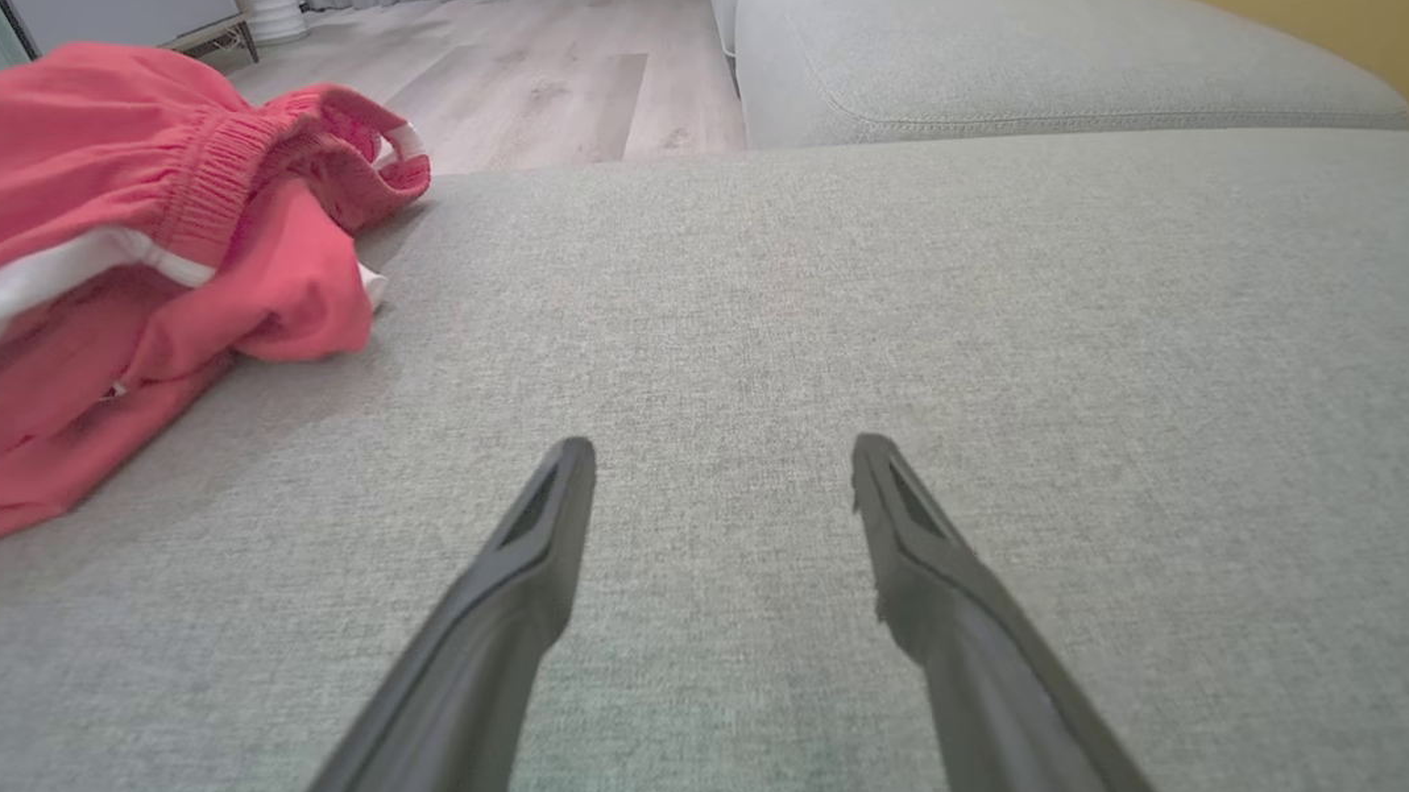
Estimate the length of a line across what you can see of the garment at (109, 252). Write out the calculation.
True span ≈ 11.2 cm
Edges: (35, 64), (174, 417)
Apparent span = sqrt((174 - 35)^2 + (417 - 64)^2) = 379 px
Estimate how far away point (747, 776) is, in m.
0.12
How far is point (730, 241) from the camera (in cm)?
26.1
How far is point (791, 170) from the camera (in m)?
0.33
